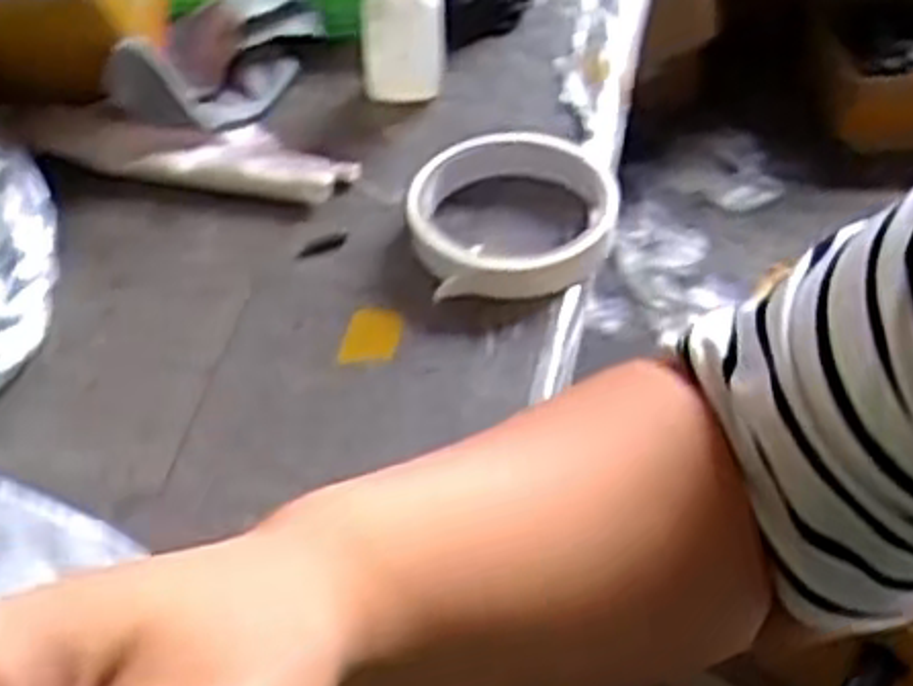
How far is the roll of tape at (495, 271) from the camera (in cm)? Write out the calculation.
Endpoints: (405, 216), (618, 216)
Physical size ~ 9.1 cm
Apparent size = 618 - 405 = 213 px
Focal length ~ 1250 px
Depth = focal length * physical size / apparent size = 1250 * 9.1 / 213 = 53.4 cm
